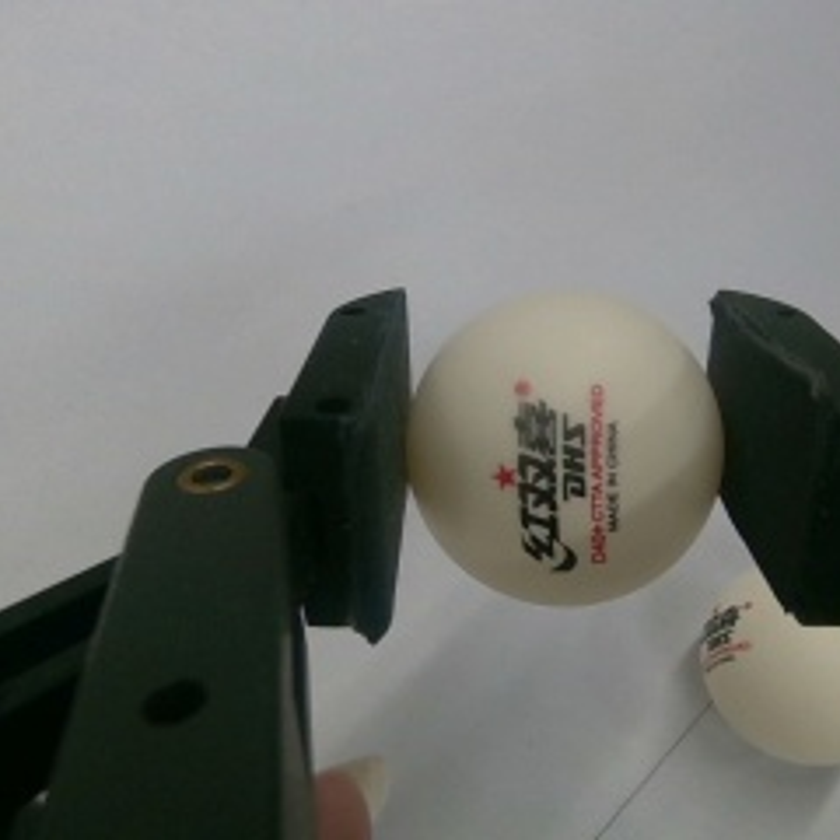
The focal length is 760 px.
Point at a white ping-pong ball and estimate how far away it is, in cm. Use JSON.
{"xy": [565, 425], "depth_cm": 9.3}
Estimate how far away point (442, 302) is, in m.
0.211
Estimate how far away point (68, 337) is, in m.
0.186
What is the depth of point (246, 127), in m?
0.234
